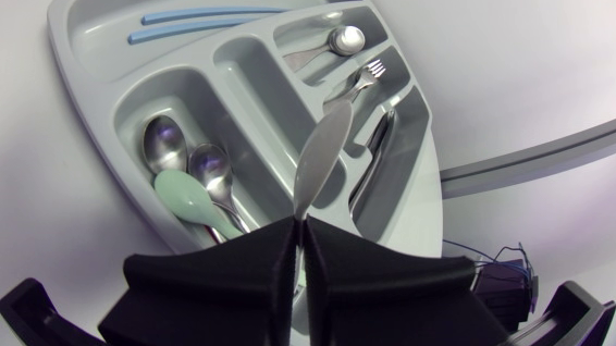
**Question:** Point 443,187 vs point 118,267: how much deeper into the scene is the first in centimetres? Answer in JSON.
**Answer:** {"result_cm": 40.6}

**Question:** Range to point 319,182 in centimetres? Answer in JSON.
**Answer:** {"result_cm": 9.0}

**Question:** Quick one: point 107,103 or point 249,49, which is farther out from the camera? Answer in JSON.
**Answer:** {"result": "point 249,49"}

